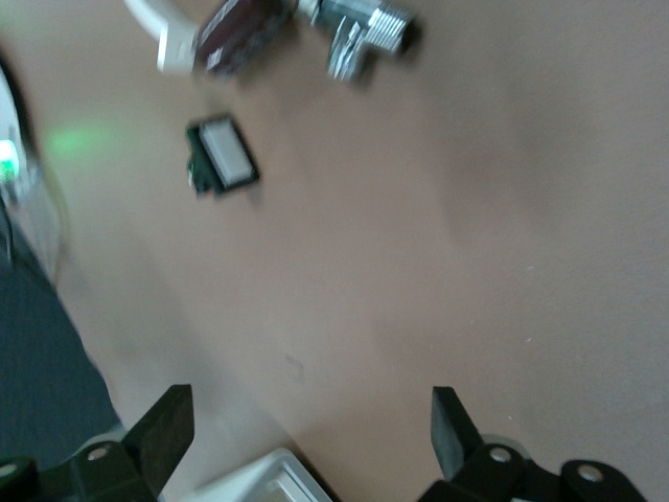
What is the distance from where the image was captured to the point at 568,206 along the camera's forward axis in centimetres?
18.4

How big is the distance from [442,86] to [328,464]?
344 mm

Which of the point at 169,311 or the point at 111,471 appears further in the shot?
the point at 169,311

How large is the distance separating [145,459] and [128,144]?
32.9 cm

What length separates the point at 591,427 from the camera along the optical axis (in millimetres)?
218

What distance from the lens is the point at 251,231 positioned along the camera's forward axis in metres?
0.32

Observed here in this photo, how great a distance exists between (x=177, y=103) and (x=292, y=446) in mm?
334

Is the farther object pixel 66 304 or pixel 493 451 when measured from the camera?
pixel 66 304

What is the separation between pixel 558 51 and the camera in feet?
0.54

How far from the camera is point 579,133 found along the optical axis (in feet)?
0.56

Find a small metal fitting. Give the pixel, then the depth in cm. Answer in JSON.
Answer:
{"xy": [361, 26], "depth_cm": 18.8}

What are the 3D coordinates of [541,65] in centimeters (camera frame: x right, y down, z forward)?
(8.6, -8.0, 16.9)

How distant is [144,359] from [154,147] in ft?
1.04

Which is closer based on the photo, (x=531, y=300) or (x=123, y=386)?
(x=531, y=300)

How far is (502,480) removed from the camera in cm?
9.5

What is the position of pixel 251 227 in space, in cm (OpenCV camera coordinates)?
(-6.7, -2.2, 31.4)

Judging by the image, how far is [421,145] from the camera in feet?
0.70

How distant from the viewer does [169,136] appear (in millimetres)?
328
